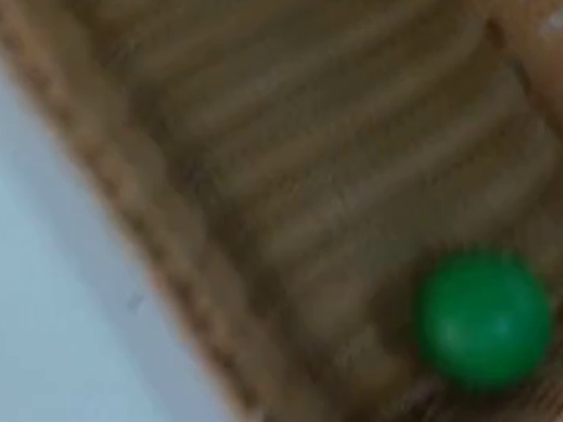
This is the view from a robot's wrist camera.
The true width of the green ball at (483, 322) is 43 mm.
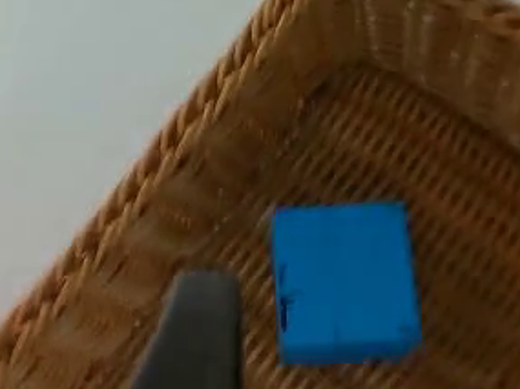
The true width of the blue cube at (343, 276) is 48 mm.
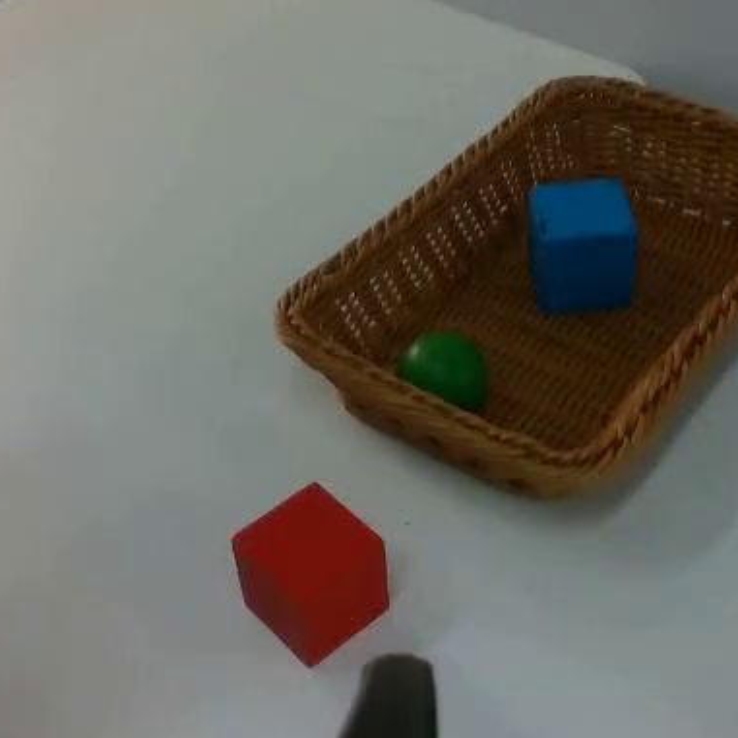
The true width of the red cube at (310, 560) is 64 mm.
